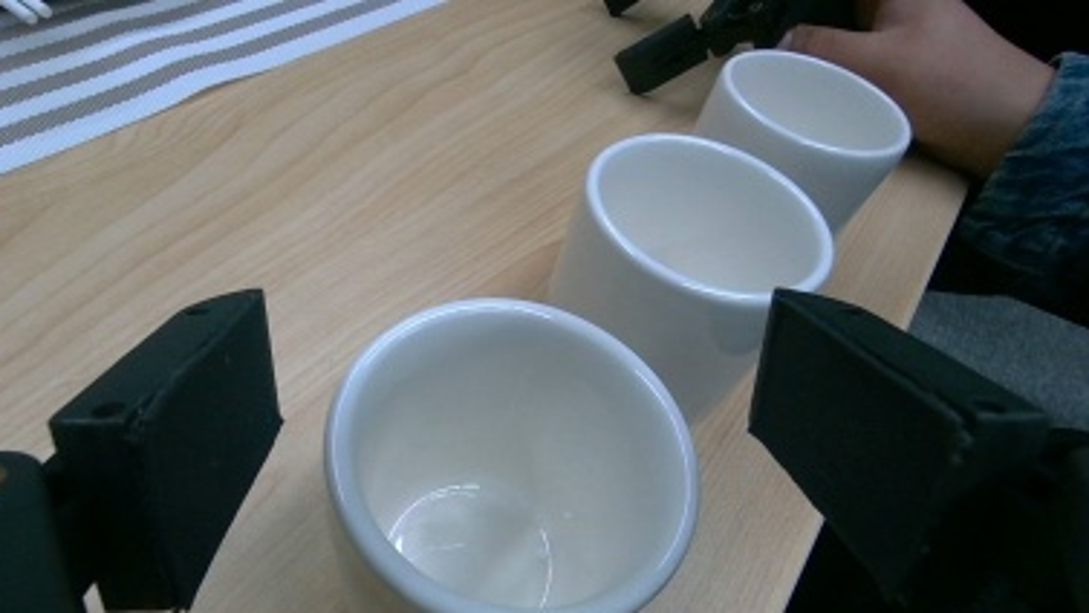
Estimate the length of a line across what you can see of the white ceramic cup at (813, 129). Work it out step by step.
Real span ≈ 6.2 cm
Edge pixels: (723, 64), (882, 180)
Span in the image = sqrt((882 - 723)^2 + (180 - 64)^2) = 197 px
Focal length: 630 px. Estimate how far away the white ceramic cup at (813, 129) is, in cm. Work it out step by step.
Depth = focal length * real span / span in the image = 630 * 6.2 / 197 = 19.8 cm
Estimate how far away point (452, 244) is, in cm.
23.4
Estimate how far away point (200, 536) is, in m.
0.078
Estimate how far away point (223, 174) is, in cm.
23.9
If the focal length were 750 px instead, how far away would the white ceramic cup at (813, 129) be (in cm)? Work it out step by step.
Depth = focal length * real span / span in the image = 750 * 6.2 / 197 = 23.6 cm
